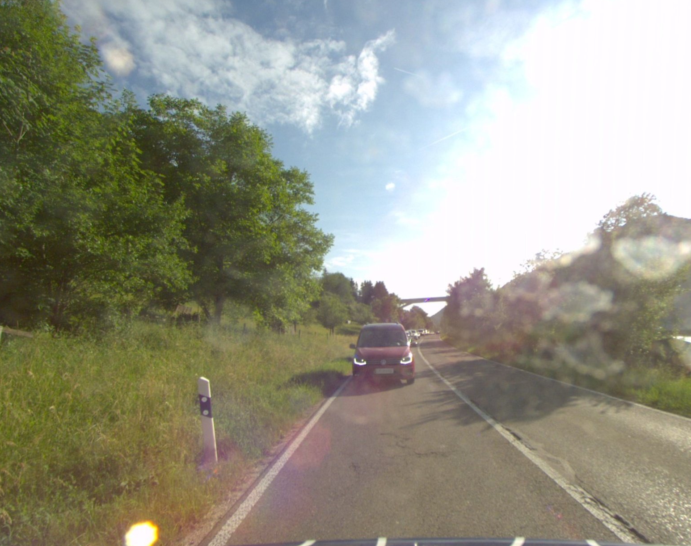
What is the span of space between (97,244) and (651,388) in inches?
456

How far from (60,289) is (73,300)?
325 mm

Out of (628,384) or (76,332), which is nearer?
(628,384)

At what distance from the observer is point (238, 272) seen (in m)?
22.6

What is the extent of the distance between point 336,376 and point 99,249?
24.8 feet

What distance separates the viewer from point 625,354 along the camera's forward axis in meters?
12.5

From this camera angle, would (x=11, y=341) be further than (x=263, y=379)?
No

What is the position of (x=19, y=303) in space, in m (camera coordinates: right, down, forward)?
(-6.20, 0.66, 8.47)

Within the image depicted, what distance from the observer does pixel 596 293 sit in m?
12.8

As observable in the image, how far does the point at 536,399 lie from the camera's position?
27.4 feet

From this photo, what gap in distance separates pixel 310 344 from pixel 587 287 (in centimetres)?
1591

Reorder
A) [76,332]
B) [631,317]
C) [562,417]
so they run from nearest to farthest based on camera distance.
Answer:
[562,417]
[76,332]
[631,317]

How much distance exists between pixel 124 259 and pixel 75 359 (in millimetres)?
2747

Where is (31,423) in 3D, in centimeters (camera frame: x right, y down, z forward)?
(-385, 188, 520)

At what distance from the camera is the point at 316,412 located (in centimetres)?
839

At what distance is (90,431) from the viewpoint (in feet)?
15.2

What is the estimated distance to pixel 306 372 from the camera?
44.4 feet

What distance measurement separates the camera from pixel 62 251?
30.0ft

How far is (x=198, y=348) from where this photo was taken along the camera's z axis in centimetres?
1235

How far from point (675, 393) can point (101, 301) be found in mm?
13279

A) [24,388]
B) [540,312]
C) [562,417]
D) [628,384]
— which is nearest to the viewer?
[24,388]

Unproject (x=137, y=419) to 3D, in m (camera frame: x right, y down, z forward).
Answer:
(-3.17, 2.28, 6.33)

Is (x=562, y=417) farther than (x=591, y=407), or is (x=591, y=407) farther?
(x=591, y=407)
